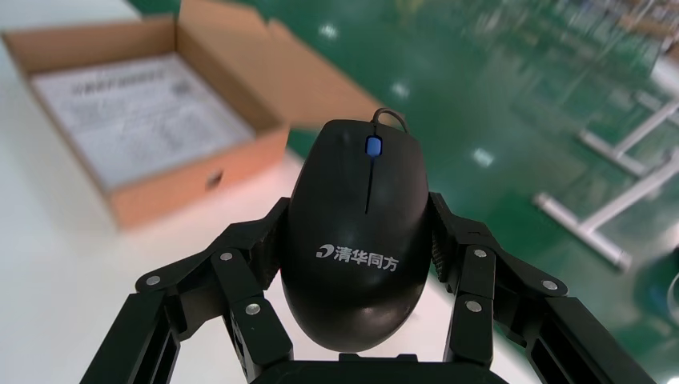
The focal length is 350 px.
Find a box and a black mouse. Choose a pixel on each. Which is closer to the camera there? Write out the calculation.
Box: at (283, 88), depth ≈ 44.8 cm
Black mouse: at (355, 262), depth ≈ 12.1 cm
Comparison: 12.1 < 44.8
Closer to the camera: black mouse
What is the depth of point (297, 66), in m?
0.519
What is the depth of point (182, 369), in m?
0.262
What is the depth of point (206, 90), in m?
0.449
